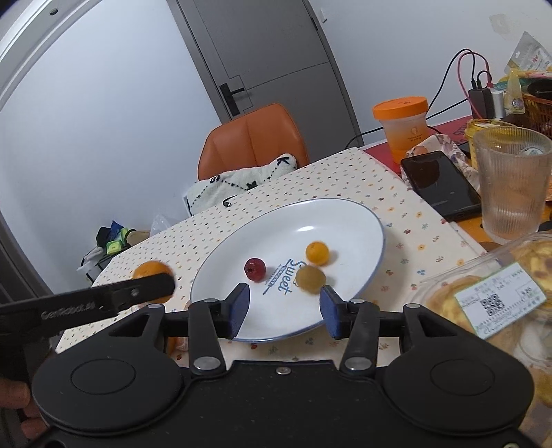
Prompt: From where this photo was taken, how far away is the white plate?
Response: 13 inches or so.

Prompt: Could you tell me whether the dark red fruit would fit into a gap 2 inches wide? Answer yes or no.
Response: Yes

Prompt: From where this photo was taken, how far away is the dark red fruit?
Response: 11 inches or so.

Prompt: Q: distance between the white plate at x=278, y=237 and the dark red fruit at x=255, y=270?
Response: About 3 inches apart.

